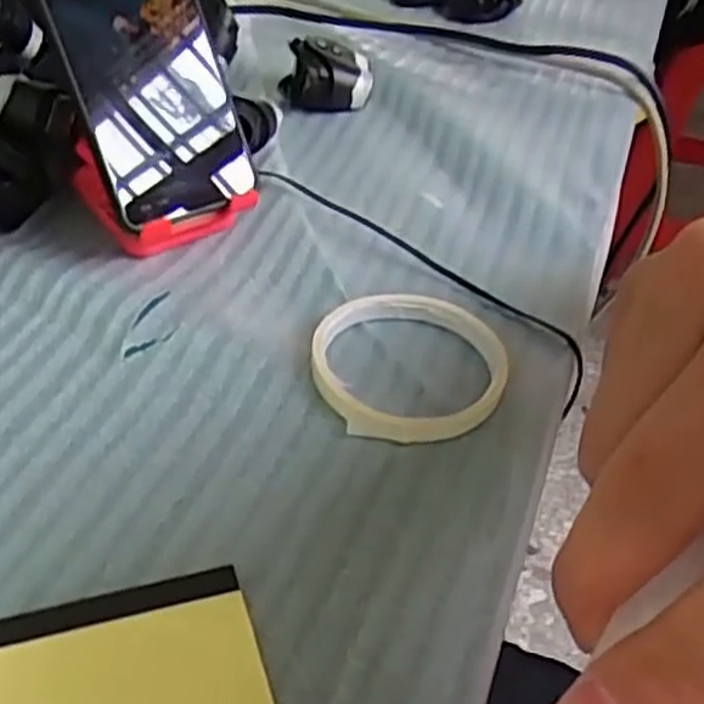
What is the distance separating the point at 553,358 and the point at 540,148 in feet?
0.620

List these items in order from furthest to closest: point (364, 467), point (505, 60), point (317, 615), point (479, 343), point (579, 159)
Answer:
point (505, 60), point (579, 159), point (479, 343), point (364, 467), point (317, 615)

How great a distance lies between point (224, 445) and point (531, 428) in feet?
0.438

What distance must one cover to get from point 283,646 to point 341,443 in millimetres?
97

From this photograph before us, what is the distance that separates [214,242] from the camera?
0.441m

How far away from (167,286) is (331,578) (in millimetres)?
180

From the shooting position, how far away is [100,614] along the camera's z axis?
0.269 meters

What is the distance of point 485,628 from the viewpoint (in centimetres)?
28.7

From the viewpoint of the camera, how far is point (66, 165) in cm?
45.5

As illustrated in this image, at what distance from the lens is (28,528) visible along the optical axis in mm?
300

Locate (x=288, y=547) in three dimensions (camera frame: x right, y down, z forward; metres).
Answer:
(-0.024, 0.074, 0.302)

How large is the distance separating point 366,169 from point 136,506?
261 millimetres

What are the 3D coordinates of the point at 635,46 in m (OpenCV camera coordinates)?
(0.226, -0.244, 0.703)

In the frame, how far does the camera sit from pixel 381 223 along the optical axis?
45.1cm

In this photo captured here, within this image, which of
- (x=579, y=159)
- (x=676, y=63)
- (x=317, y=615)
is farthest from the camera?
(x=676, y=63)

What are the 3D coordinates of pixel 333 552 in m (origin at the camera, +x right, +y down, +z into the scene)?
(-0.007, 0.076, 0.304)

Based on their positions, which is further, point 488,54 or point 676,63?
point 676,63

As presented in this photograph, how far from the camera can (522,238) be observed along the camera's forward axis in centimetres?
45.9

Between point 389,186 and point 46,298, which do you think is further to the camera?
point 389,186

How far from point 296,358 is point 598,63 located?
366 mm

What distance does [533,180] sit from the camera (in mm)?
502

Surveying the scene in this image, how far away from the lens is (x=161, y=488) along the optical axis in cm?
32.1

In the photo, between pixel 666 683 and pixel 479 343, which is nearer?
pixel 666 683
